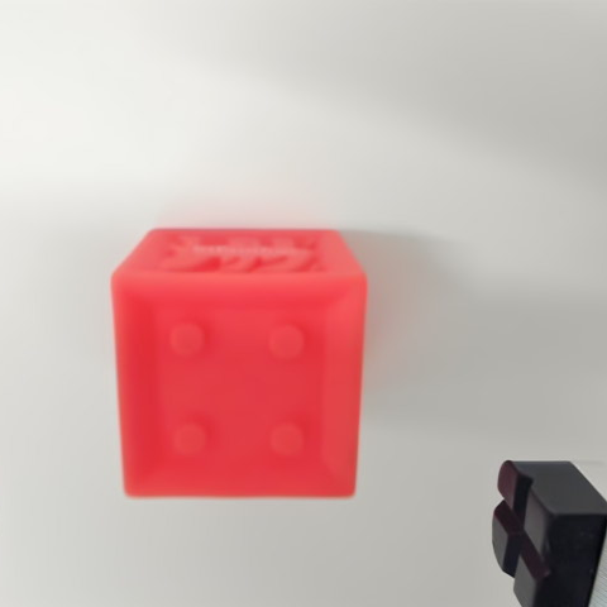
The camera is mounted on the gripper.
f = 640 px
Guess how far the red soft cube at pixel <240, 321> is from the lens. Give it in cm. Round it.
14 centimeters.
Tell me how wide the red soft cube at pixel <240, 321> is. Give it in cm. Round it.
5 centimeters.
